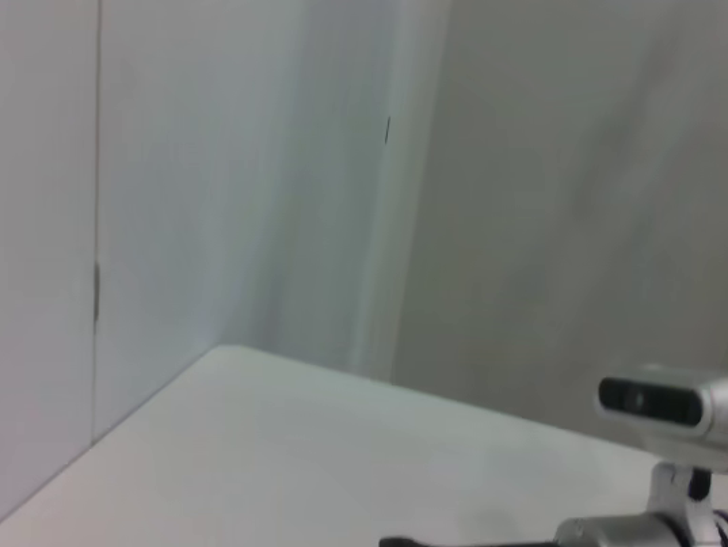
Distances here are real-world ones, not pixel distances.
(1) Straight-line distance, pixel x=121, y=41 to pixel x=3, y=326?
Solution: 19.7 cm
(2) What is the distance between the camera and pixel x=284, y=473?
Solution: 65.6 cm
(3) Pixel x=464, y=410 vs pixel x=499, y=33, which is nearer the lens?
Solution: pixel x=464, y=410
